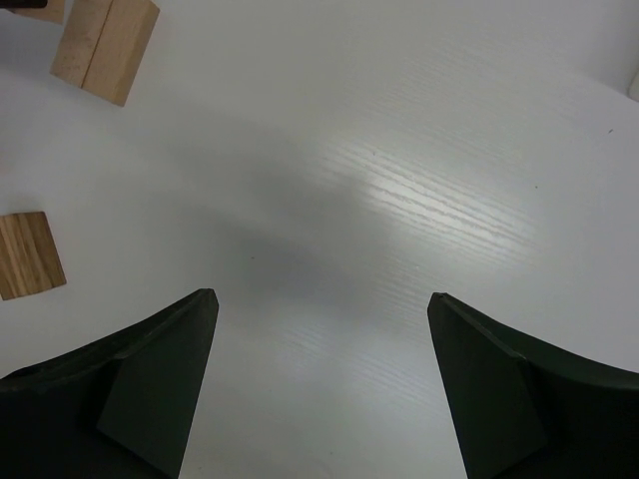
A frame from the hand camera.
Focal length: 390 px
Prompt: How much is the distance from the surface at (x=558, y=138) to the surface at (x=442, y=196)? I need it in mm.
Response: That's roughly 89 millimeters.

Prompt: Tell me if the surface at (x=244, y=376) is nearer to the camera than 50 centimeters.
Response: yes

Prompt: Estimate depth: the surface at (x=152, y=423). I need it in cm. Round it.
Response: Around 10 centimeters.

